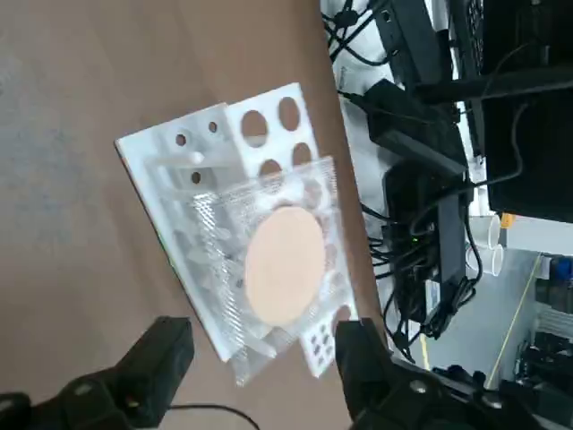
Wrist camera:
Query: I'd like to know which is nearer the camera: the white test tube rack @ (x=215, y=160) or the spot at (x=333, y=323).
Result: The white test tube rack @ (x=215, y=160).
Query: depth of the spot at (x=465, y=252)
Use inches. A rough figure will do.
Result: Approx. 24 inches.
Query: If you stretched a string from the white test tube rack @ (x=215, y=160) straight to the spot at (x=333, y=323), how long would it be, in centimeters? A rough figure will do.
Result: Approx. 17 centimeters.
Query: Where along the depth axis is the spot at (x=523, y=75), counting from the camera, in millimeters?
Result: Approx. 454 millimeters.
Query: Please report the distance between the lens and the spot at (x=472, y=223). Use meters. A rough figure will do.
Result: Approx. 0.70 meters.
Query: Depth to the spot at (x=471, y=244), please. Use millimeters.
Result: Approx. 616 millimeters.
